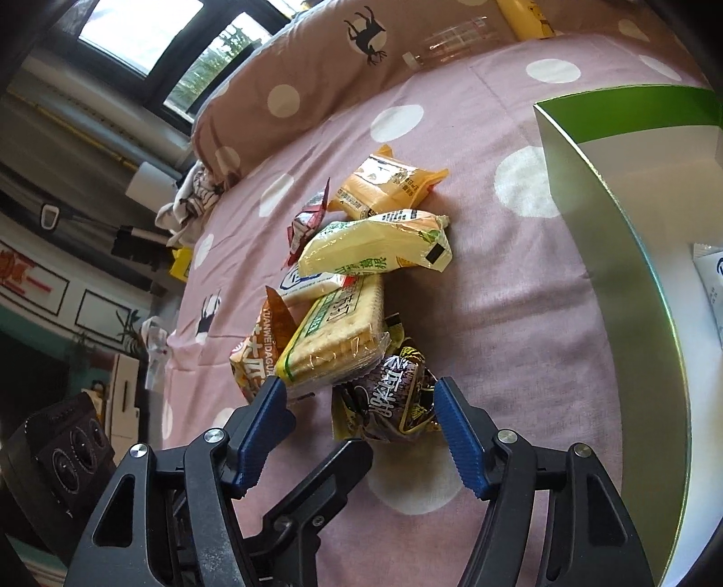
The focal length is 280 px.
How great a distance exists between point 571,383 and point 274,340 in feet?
0.58

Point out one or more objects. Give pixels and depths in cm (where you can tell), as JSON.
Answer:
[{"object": "green-rimmed white box", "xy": [633, 253]}, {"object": "orange-yellow biscuit pack", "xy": [389, 185], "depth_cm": 19.6}]

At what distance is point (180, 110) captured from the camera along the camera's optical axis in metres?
0.88

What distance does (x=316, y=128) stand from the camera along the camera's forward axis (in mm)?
408

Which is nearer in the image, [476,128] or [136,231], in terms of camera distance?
[476,128]

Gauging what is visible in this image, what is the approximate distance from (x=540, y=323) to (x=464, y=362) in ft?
0.16

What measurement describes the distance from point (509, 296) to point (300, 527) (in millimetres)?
154

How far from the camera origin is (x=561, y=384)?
0.11m

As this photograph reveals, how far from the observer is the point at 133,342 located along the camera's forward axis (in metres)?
1.70

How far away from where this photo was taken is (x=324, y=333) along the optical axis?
128 millimetres

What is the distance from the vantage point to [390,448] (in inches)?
6.06

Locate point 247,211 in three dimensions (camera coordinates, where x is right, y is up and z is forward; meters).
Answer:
(-0.178, 0.155, 0.402)

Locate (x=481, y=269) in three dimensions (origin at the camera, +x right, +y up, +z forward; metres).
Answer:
(0.076, 0.024, 0.161)

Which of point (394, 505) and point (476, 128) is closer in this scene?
point (394, 505)

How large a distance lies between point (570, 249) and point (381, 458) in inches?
6.78

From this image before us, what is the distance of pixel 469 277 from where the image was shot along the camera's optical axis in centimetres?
16.5

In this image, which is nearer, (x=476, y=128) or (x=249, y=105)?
(x=476, y=128)

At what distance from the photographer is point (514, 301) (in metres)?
0.14
